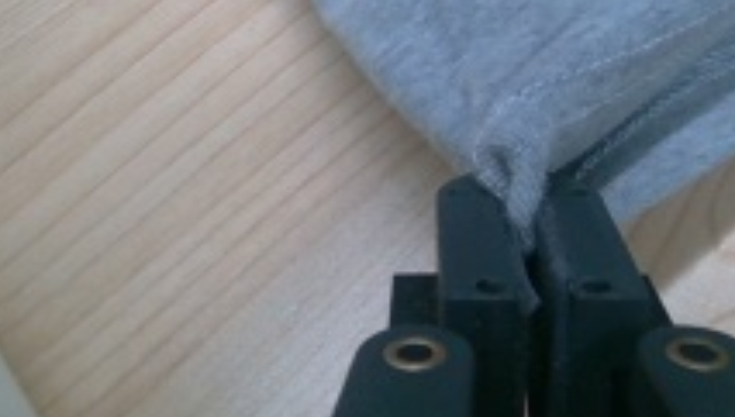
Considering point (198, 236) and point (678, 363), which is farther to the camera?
point (198, 236)

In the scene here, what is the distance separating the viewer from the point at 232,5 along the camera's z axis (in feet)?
0.586

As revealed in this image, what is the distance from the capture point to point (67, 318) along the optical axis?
153mm

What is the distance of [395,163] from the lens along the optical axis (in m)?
0.153

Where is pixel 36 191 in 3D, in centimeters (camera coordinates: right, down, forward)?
(-7.0, -0.4, 16.7)

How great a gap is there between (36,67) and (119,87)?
23 millimetres

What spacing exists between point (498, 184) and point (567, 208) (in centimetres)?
1.3

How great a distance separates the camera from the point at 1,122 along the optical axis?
177 millimetres

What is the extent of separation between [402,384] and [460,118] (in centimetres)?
6.2

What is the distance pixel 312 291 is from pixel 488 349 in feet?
0.233

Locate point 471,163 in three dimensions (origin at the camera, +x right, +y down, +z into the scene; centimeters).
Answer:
(1.6, -0.7, 11.4)

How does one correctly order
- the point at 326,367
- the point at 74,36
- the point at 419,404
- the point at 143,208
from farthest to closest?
the point at 74,36
the point at 143,208
the point at 326,367
the point at 419,404

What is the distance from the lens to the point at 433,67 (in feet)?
0.427

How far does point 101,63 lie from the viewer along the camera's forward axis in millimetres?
179

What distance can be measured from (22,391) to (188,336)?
33mm

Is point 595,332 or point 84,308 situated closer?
point 595,332

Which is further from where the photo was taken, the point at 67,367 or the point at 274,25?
the point at 274,25

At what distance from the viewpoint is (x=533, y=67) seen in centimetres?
11.5

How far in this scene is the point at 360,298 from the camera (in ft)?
0.466

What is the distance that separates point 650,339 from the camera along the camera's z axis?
7.2cm

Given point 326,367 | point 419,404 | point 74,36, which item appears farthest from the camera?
point 74,36

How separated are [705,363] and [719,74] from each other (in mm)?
78

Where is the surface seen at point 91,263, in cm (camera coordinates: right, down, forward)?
(-5.5, 1.1, 15.7)
